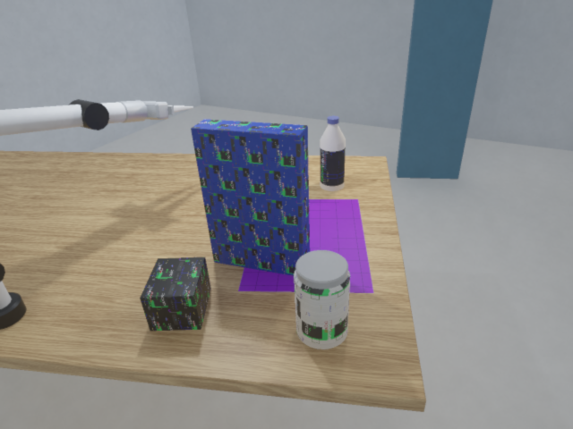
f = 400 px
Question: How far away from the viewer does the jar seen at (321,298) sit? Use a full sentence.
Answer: The jar seen at (321,298) has a depth from the camera of 22.9 in.

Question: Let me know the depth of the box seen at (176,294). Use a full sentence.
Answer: The box seen at (176,294) has a depth from the camera of 25.8 in.

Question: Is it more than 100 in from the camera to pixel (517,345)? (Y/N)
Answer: N

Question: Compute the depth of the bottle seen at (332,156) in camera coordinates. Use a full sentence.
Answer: The distance between the camera and the bottle seen at (332,156) comes out to 41.3 in.

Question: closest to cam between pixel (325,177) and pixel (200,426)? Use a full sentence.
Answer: Of pixel (325,177) and pixel (200,426), nearest the camera position is pixel (325,177).

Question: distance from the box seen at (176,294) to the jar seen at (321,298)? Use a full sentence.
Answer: Going straight from the box seen at (176,294) to the jar seen at (321,298) covers 9.5 in.

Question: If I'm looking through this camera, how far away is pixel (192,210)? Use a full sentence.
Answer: The depth of pixel (192,210) is 41.2 in.

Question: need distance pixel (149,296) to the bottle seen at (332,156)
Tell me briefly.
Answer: Straight-line distance, pixel (149,296) to the bottle seen at (332,156): 23.4 in.

